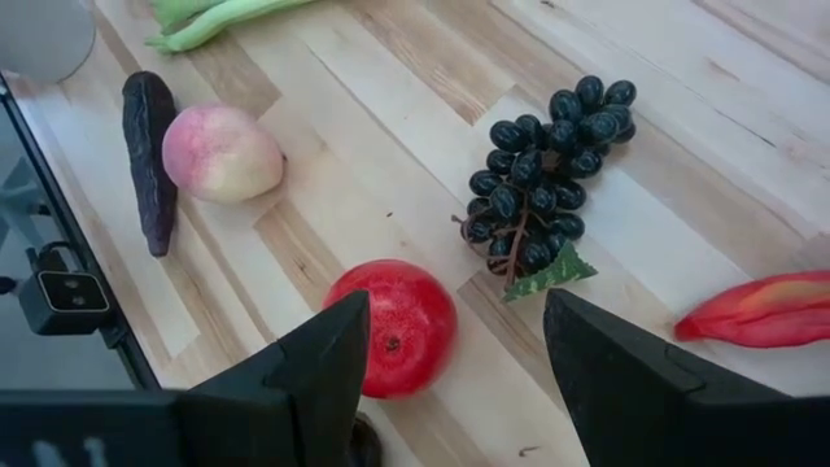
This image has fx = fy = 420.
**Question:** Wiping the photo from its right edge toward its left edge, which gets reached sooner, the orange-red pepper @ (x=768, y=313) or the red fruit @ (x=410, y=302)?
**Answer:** The orange-red pepper

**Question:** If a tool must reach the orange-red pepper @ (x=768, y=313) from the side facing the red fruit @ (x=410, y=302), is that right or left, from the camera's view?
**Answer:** Left

